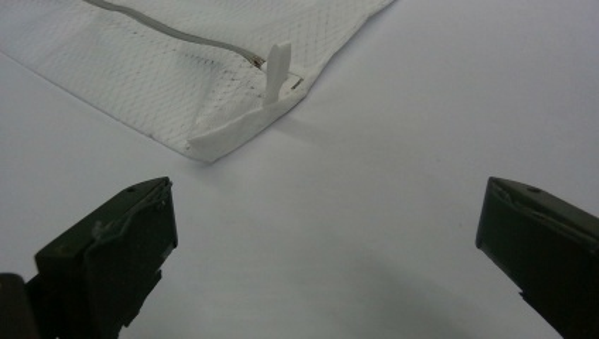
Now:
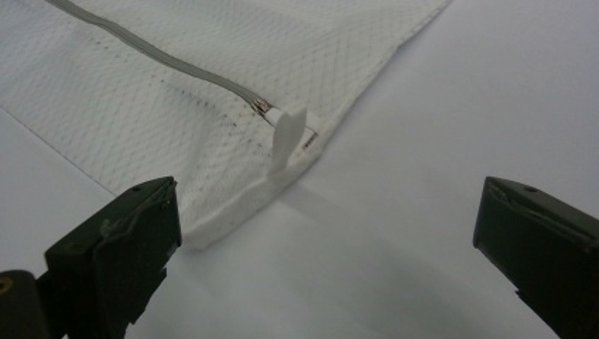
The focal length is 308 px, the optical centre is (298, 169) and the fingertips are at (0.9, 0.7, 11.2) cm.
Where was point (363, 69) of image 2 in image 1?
[340, 31]
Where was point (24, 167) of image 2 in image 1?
[63, 115]
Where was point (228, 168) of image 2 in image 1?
[231, 100]
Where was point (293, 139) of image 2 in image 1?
[281, 71]
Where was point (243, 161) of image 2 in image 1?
[244, 95]
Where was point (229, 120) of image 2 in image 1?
[231, 70]
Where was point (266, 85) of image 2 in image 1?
[261, 46]
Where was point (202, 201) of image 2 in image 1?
[212, 118]
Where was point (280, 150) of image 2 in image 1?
[271, 82]
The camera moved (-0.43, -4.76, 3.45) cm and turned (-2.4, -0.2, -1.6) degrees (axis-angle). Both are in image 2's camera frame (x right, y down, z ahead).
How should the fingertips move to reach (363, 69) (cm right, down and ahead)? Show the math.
Same point in image 1: (340, 31)
Lens distortion: small
Without the rotation = (340, 31) rotated by (2.4, 0.2, 1.6) degrees = (346, 16)
Shift in y = 16 - 69 = -53 px
Pixels from centre = 16 - 169 = -153 px
Depth = (focal length * move down - pixels from centre * move ahead) / shift = (308 * (-4.76) - (-153) * 3.45) / (-53) = (-1466.08 - (-527.85)) / (-53) = -938.23 / (-53) = 17.7 cm
Right of the camera = (x - centre x) * depth / focal length = (363 - 298) * 17.7 / 308 = 3.7 cm
Down from the camera = (y - centre y) * depth / focal length = (69 - 169) * 17.7 / 308 = -5.7 cm
Offset = (right, down, depth) - fingertips = (3.7, -5.7, 17.7) - (0.9, 0.7, 11.2) = (2.8, -6.4, 6.5) cm
Between the fingers? no
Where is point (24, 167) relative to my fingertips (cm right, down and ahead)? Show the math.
Same point in image 1: (63, 115)
Lens distortion: small
Without the rotation = (63, 115) rotated by (2.4, 0.2, 1.6) degrees = (64, 95)
Shift in y = 95 - 167 = -72 px
Pixels from centre = 95 - 169 = -74 px
Depth = (focal length * move down - pixels from centre * move ahead) / shift = (308 * (-4.76) - (-74) * 3.45) / (-72) = (-1466.08 - (-255.3)) / (-72) = -1210.78 / (-72) = 16.8 cm
Right of the camera ~ -15.1 cm
Down from the camera ~ -0.1 cm
Offset = (right, down, depth) - fingertips = (-15.1, -0.1, 16.8) - (0.9, 0.7, 11.2) = (-16.0, -0.8, 5.6) cm
Between the fingers? no
